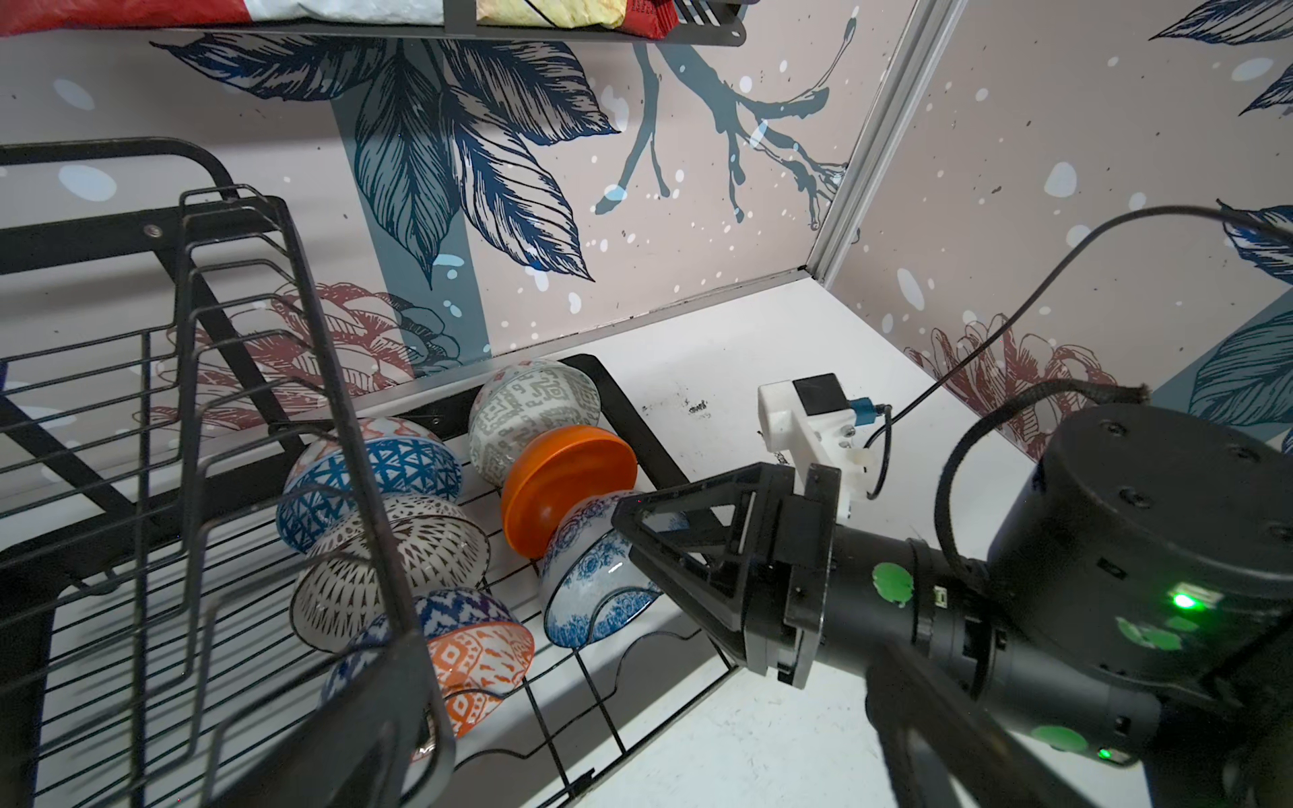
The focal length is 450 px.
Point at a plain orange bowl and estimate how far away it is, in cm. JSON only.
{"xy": [576, 464], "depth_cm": 35.3}
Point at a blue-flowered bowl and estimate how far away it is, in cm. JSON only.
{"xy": [586, 567], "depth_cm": 28.6}
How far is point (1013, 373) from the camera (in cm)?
60.2
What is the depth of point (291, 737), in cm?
6.8
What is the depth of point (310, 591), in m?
0.272
